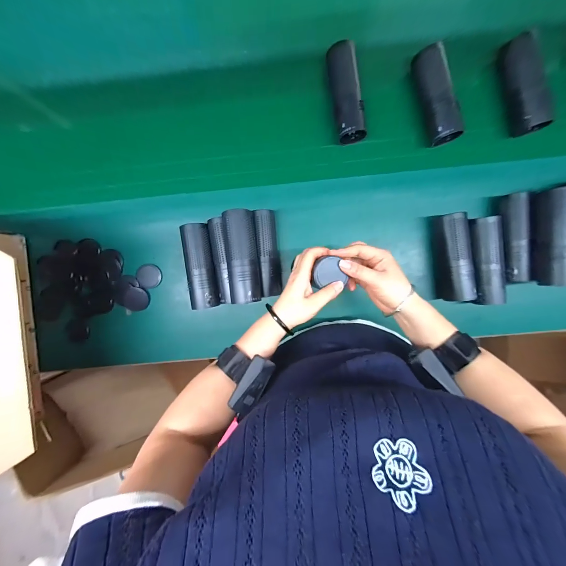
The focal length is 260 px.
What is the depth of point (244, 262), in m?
0.450
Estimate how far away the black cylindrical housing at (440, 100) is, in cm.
49.4
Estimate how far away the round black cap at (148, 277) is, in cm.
55.4
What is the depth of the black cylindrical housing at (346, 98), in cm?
49.7
